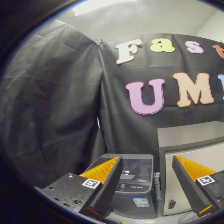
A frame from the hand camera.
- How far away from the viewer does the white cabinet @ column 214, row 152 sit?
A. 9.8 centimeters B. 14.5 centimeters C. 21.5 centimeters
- B.
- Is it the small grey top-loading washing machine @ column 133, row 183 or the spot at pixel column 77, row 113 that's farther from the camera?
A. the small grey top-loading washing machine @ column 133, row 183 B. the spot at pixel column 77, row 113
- B.
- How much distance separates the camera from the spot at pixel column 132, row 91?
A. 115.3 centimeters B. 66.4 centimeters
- B.
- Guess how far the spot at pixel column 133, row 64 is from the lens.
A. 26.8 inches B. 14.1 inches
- A.
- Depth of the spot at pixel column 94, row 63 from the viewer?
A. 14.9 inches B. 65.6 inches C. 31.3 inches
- C.
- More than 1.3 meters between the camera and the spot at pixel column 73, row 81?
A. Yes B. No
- B.
